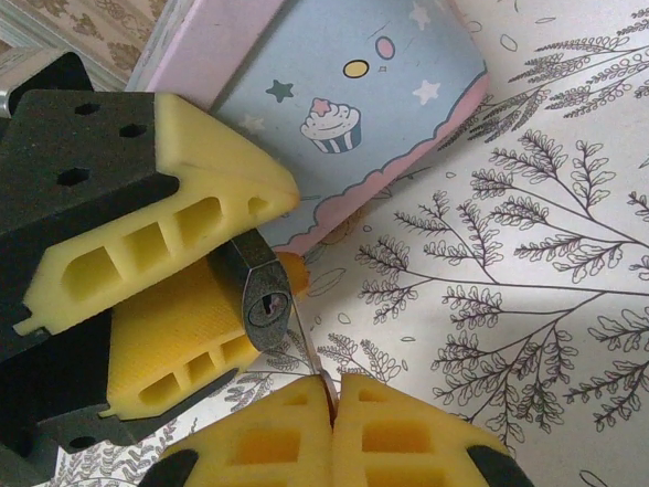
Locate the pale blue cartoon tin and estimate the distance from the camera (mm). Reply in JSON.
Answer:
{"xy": [344, 94], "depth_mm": 114}

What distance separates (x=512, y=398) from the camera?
0.108 m

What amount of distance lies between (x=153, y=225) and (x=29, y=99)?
4.9 centimetres

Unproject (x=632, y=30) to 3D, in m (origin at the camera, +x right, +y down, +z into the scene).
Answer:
(0.095, -0.066, 0.130)

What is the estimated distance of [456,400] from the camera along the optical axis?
117 mm

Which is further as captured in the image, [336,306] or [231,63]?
[336,306]

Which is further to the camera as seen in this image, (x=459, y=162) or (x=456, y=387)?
(x=459, y=162)

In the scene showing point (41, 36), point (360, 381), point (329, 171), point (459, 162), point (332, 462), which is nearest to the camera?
point (332, 462)

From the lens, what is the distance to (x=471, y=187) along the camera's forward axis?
0.477ft

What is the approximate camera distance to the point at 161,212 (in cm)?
8.4

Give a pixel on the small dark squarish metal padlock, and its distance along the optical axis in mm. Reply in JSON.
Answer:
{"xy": [258, 287], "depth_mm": 99}

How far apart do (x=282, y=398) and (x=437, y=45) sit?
92mm

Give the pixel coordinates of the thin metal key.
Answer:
(318, 366)

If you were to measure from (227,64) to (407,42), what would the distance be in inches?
1.76

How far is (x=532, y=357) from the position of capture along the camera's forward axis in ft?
0.358

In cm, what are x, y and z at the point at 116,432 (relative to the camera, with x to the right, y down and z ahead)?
(-5.4, 4.9, 11.1)

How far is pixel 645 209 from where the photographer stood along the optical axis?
10.6 centimetres

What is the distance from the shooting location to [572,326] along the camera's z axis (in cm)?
10.6

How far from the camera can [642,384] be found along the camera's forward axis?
0.301 ft

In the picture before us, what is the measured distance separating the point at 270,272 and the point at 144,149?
0.122 feet
